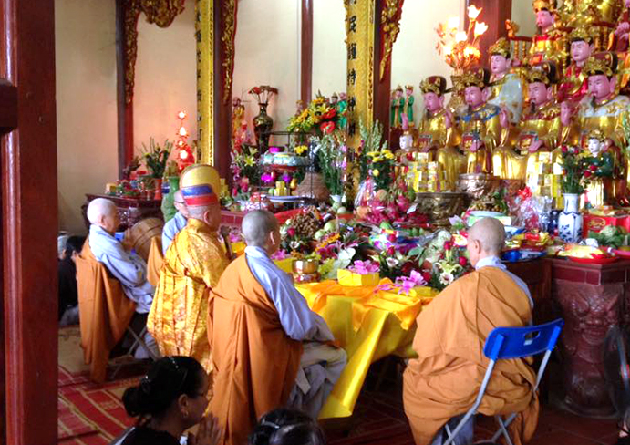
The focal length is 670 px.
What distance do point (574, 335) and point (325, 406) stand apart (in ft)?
5.10

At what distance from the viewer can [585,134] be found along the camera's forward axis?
6.17 meters

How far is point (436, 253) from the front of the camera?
3.72 meters

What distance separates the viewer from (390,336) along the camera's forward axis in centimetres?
333

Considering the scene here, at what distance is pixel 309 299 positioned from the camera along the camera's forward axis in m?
3.53

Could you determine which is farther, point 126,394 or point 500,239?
point 500,239

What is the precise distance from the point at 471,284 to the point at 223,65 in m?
7.43

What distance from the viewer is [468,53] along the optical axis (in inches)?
320

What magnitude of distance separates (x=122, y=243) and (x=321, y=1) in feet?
24.7

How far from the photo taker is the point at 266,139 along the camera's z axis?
11166mm

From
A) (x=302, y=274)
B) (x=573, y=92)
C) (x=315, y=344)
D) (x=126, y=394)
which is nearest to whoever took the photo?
(x=126, y=394)

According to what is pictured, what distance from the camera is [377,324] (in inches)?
129

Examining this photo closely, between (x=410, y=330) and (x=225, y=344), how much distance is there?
3.21ft

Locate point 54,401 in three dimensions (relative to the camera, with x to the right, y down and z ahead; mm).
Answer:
(-319, 219, 831)

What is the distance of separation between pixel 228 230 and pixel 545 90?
3.53 meters

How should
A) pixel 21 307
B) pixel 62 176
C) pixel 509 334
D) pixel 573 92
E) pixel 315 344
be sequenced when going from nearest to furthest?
pixel 21 307 → pixel 509 334 → pixel 315 344 → pixel 573 92 → pixel 62 176

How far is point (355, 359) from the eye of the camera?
10.9 ft

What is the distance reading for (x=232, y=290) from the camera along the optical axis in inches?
117

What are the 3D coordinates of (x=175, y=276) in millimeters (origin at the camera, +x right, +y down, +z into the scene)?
(-725, 283, 3526)

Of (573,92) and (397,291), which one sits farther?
(573,92)

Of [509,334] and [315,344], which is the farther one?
[315,344]

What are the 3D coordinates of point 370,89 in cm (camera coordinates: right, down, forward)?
(59, -140, 712)

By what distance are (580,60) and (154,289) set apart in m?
4.97
